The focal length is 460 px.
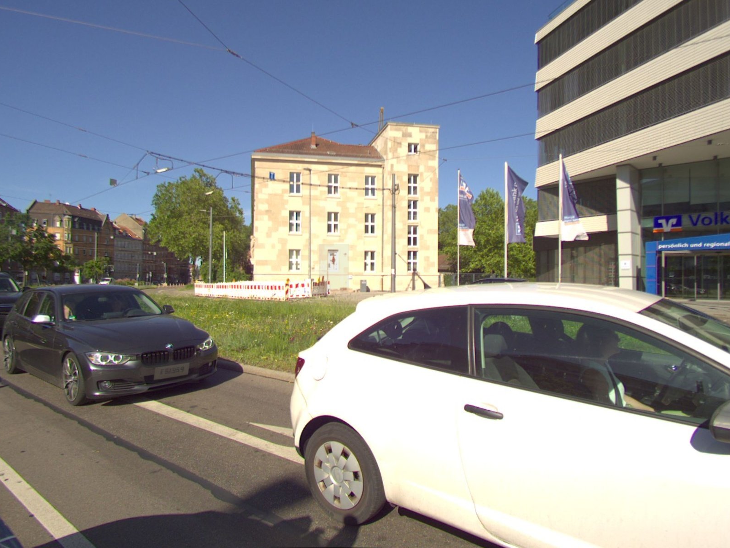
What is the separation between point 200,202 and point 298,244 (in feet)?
97.0

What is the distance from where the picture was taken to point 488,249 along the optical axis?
219ft

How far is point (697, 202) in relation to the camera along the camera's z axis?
29306 millimetres

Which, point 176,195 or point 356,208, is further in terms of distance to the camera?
point 176,195

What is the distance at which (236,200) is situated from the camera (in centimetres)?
6816

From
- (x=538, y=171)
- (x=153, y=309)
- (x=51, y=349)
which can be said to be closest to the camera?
(x=51, y=349)

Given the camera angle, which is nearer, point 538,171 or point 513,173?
point 513,173

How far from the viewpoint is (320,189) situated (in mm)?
42390

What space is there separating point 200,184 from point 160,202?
749cm

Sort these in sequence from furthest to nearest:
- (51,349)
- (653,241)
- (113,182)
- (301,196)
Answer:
(301,196) → (653,241) → (113,182) → (51,349)

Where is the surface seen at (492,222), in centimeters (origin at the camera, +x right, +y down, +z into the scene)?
(1976, -785, 7308)

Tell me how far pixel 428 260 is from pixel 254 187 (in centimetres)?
2015

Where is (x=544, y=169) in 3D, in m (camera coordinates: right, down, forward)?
(13.44, -7.63, 35.41)

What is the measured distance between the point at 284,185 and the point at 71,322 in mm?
36237

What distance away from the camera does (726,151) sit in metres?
27.0

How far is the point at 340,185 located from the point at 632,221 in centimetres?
2368

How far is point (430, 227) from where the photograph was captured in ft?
143

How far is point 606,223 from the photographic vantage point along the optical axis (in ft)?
106

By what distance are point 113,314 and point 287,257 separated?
34.6 meters

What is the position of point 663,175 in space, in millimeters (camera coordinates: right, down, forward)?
(18744, -6042, 30311)

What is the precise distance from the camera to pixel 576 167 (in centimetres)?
3234

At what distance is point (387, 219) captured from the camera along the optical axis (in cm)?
4247

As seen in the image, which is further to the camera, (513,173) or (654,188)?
(654,188)
